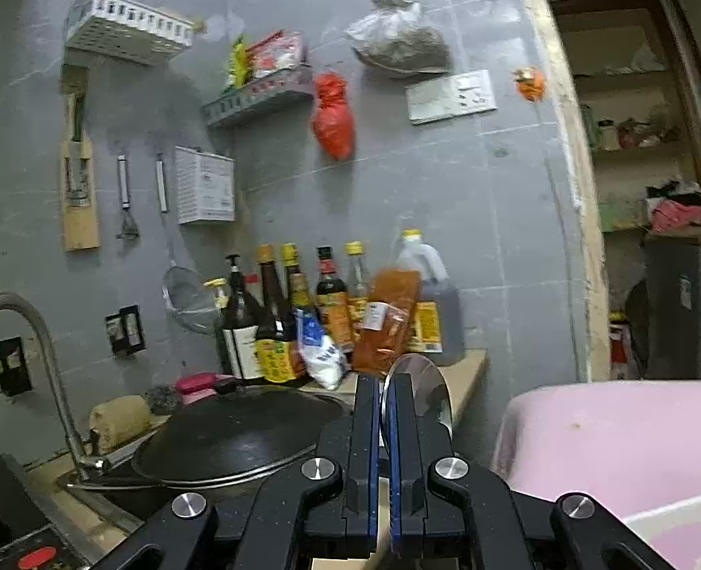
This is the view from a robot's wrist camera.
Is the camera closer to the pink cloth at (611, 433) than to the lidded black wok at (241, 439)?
yes
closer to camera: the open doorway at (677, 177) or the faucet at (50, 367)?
the faucet
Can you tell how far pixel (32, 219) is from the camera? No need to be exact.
approx. 51 centimetres
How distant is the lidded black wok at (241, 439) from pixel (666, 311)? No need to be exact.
approx. 137 centimetres
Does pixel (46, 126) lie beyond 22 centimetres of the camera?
yes
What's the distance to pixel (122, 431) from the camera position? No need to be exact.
approx. 54 centimetres
